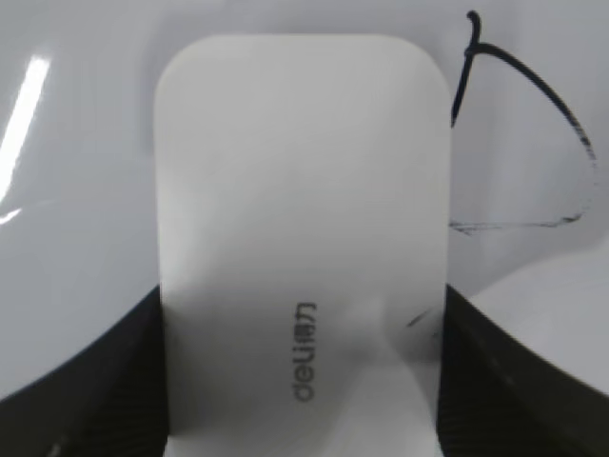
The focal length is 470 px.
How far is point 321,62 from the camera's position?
0.093 metres

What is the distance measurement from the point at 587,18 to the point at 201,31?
94 mm

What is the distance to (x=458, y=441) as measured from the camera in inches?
3.69

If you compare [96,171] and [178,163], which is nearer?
[178,163]

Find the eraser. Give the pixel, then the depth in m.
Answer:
(304,170), 0.096 m

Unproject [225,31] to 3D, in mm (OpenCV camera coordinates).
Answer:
(-20, -45, 118)

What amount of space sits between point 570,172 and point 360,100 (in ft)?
0.213

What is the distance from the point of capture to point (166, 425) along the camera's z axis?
4.01 inches

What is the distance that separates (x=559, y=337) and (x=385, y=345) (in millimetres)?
61

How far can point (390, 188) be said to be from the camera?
0.097m

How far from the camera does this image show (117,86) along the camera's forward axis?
0.120m

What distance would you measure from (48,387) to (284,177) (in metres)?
0.055

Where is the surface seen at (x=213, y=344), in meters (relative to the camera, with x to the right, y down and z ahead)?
(-0.020, 0.029, 0.101)

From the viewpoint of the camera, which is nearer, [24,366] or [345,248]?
[345,248]

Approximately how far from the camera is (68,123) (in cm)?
12.4

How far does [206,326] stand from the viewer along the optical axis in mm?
100

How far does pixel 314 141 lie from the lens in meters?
0.095
